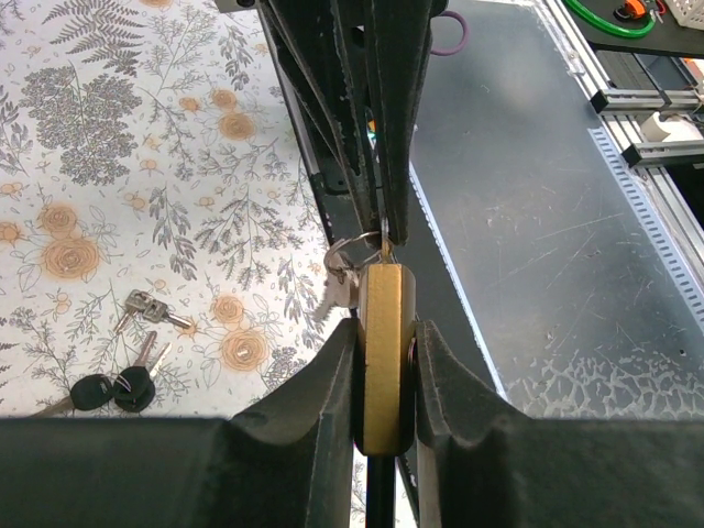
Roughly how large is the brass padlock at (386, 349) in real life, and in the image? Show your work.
Real span ≈ 4.5 cm
Opposite edges: (385, 456), (388, 259)
Span in the image = √((388 - 385)² + (456 - 259)²) = 197 px
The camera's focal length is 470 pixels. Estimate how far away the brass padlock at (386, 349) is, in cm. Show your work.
Depth = focal length · real span / span in the image = 470 · 4.5 / 197 = 10.7 cm
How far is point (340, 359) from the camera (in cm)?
10.8
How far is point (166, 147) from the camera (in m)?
0.493
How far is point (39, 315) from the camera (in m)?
0.387
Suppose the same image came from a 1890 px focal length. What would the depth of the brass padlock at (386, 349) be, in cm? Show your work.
Depth = focal length · real span / span in the image = 1890 · 4.5 / 197 = 43.2 cm
